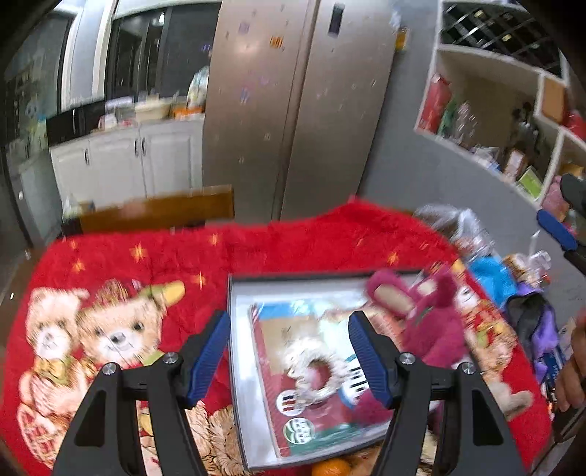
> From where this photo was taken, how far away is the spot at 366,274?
About 30.8 cm.
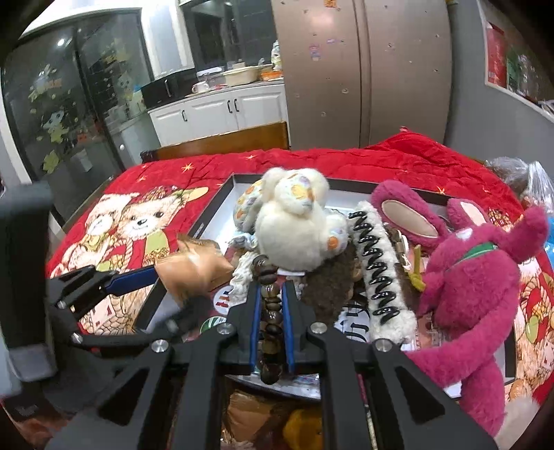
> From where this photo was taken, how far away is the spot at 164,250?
About 23.7 cm.
